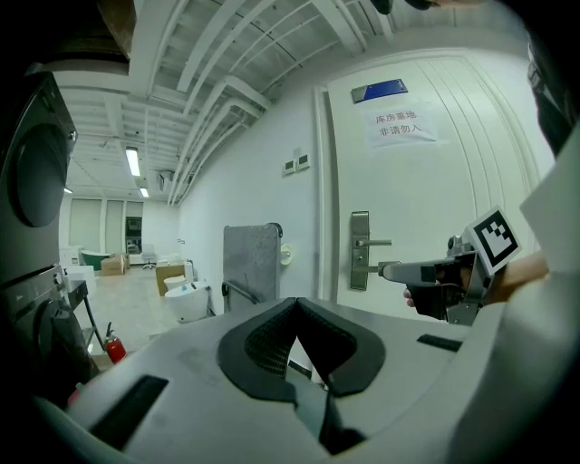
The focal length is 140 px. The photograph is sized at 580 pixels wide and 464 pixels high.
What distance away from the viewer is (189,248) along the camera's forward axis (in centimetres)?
264.9

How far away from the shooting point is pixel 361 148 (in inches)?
20.59

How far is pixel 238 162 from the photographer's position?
1291 mm

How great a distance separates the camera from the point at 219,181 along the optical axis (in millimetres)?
1588

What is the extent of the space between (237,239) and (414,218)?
946 millimetres

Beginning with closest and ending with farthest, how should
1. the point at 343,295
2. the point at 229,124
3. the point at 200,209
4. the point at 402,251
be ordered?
the point at 402,251, the point at 343,295, the point at 229,124, the point at 200,209

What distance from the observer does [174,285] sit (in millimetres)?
1843

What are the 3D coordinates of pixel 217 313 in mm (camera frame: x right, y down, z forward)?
(-1096, 1165, 1632)

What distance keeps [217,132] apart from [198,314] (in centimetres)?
260.5

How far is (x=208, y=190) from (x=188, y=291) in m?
1.517

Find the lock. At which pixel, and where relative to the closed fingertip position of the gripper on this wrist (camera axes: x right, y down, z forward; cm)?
(360, 252), offset (26.3, 3.2, 41.5)

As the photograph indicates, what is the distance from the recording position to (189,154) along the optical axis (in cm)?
163.8

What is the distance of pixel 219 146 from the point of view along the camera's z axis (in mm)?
1699

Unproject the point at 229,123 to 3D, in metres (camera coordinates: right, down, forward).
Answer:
(-0.771, -1.300, 1.302)

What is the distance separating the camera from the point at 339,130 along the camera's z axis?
57.9cm

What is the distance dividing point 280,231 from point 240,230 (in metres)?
0.346

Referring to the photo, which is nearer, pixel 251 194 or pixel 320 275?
pixel 320 275

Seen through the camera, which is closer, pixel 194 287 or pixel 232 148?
pixel 232 148
